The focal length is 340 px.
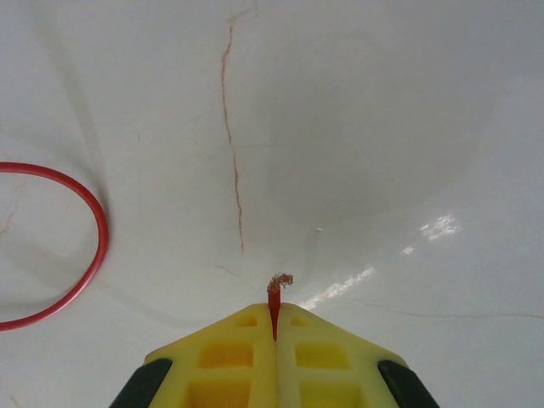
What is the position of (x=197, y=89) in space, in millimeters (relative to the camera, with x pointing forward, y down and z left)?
(103, -36, 23)

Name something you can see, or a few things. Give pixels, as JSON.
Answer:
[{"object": "red wire", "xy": [274, 293]}]

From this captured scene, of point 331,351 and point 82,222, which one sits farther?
point 82,222

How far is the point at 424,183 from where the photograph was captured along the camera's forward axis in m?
0.106

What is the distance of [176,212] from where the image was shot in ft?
0.375

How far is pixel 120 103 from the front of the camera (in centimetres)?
10.6

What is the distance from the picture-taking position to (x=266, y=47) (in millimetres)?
99

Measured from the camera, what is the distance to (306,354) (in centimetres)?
7.2

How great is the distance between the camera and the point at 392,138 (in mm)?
103

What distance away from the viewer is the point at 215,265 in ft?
0.388

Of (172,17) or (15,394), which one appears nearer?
(172,17)

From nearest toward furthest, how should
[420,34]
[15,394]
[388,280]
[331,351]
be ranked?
[331,351] → [420,34] → [388,280] → [15,394]

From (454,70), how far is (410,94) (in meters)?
0.014

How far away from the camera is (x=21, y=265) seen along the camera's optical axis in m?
0.124

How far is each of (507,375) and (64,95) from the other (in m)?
0.183

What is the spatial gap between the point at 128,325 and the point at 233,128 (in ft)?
0.278

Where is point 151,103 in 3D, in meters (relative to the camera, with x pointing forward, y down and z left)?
(0.105, -0.032, 0.038)

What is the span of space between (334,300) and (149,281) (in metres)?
0.068
